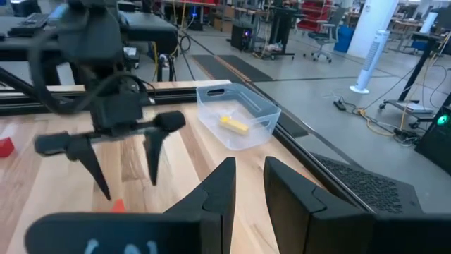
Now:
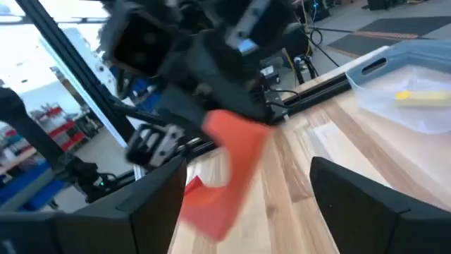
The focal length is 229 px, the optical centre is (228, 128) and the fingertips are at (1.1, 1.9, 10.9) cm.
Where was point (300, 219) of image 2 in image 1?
[125, 195]
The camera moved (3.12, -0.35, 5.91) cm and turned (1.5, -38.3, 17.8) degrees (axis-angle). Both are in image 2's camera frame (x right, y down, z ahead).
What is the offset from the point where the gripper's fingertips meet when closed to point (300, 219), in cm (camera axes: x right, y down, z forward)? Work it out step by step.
In image 1: (125, 195)
Lens distortion: small
Corrected for the turn = (125, 195) rotated by (-1.5, 38.3, -17.8) degrees = (309, 203)
Disparity in y = 203 - 219 = -16 px
Pixels from centre = 203 - 128 = 75 px
Depth = (focal length × move down - pixels from centre × move ahead) / disparity = (229 × (-0.35) - 75 × 5.91) / (-16) = (-80.15 - 443.25) / (-16) = -523.4 / (-16) = 32.7 cm
Right of the camera = (x - centre x) × depth / focal length = (300 - 228) × 32.7 / 229 = 10.3 cm
Down from the camera = (y - centre y) × depth / focal length = (219 - 128) × 32.7 / 229 = 13.0 cm
From the fingertips = (right, down, depth) - fingertips = (10.3, 13.0, 32.7) - (1.1, 1.9, 10.9) = (9.2, 11.1, 21.8) cm
Would the fingertips close on that exact spot? no
